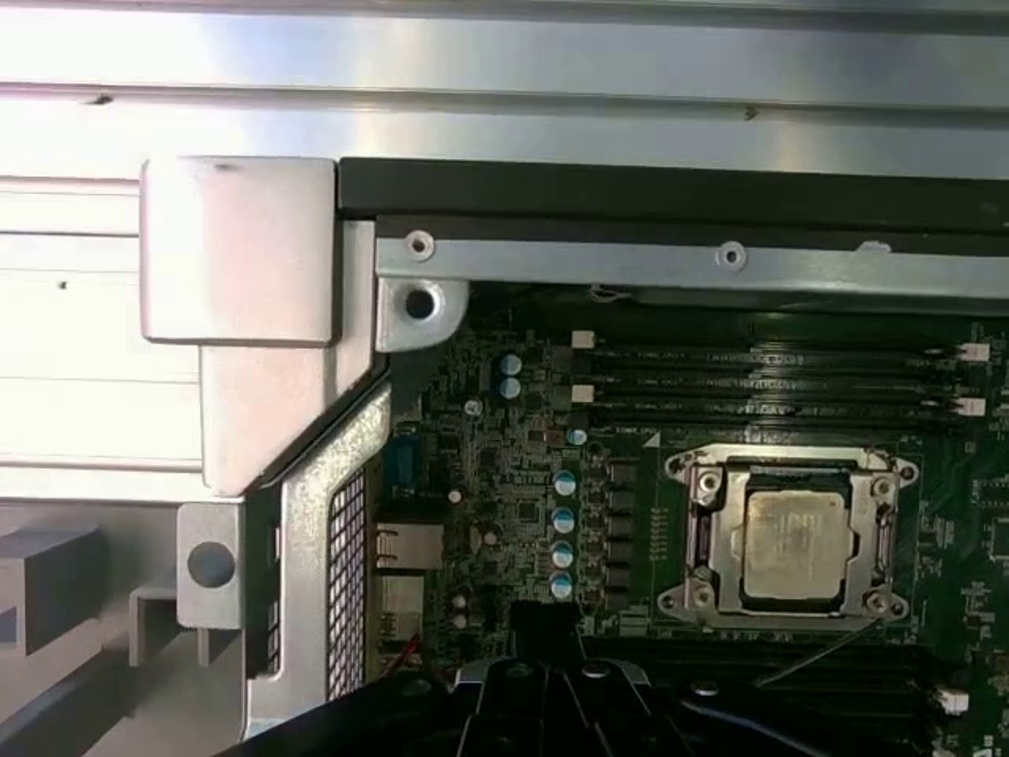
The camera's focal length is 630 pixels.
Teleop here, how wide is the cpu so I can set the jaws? 43 mm.
